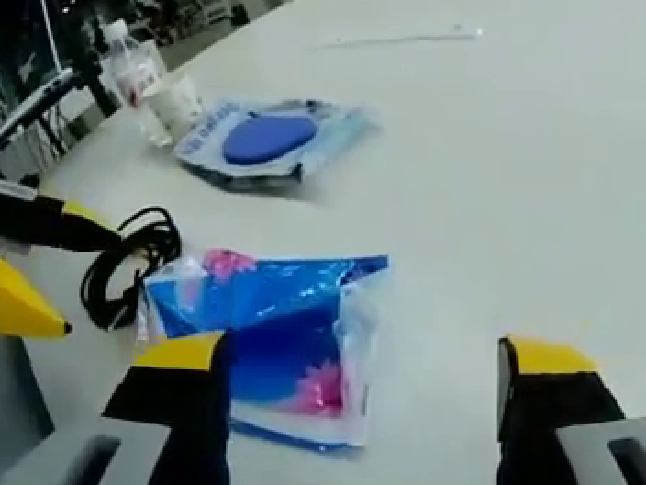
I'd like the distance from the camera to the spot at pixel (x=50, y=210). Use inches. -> That's 8.0in.
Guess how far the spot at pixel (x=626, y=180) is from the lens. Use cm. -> It's roughly 18.3cm from the lens.
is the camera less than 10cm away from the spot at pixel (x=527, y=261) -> No
